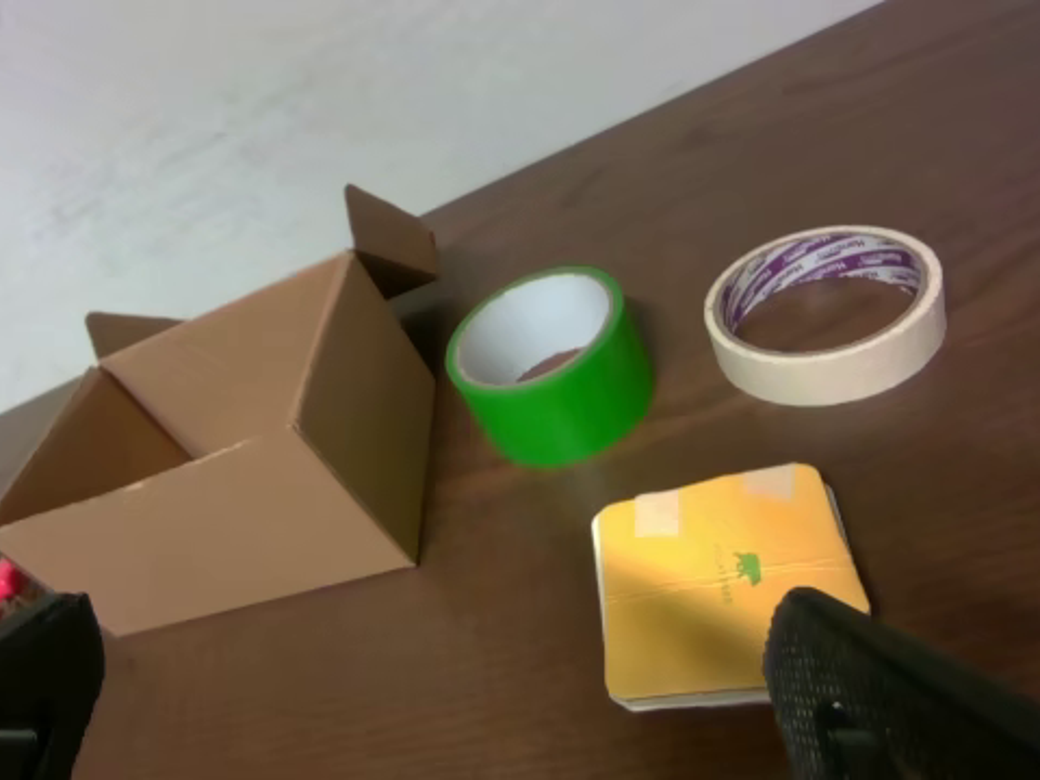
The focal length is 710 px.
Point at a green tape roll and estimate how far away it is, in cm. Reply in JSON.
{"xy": [549, 382], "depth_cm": 29.5}
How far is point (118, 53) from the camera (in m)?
0.533
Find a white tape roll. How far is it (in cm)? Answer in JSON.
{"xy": [822, 378], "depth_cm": 27.2}
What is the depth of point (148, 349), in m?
0.431
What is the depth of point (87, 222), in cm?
62.6
